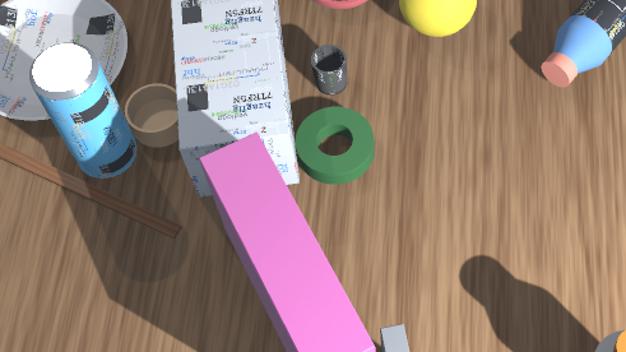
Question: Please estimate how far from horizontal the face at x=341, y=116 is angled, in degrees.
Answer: 0

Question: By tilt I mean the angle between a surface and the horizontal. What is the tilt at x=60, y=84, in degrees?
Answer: 1

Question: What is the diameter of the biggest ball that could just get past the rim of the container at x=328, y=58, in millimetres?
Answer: 27

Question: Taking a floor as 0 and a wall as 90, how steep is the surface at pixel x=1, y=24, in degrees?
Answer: 29

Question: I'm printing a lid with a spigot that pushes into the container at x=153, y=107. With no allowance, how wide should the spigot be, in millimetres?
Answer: 46

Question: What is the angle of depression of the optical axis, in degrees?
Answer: 61

